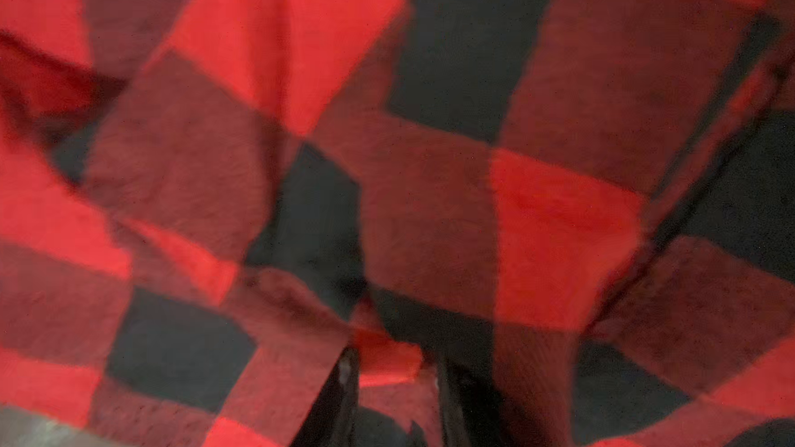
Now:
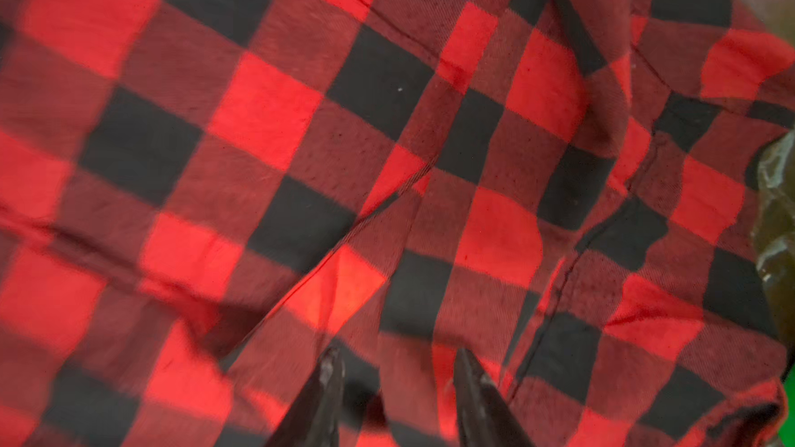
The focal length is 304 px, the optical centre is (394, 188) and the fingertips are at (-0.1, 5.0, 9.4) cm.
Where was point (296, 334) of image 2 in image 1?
[215, 117]
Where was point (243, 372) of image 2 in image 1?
[110, 183]
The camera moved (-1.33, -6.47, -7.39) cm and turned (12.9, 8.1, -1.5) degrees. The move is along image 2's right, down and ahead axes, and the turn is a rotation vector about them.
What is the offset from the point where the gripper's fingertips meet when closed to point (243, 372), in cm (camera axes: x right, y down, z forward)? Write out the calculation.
Same point in image 1: (110, 183)
Lens distortion: small
Without the rotation = (110, 183) rotated by (-12.9, -8.1, 1.5) degrees = (8, 248)
Parallax in x = 8 - 243 = -235 px
Pixels from centre = 8 - 394 = -386 px
Depth = (focal length · move right - pixels from centre · move ahead) / parallax = (304 · (-1.33) - (-386) · (-7.39)) / (-235) = (-404.32 - 2852.54) / (-235) = -3256.86 / (-235) = 13.9 cm
Right of the camera ≈ -6.8 cm
Down from the camera ≈ 7.9 cm
Offset = (right, down, depth) - fingertips = (-6.8, 7.9, 13.9) - (-0.1, 5.0, 9.4) = (-6.7, 2.9, 4.5) cm
Between the fingers? no
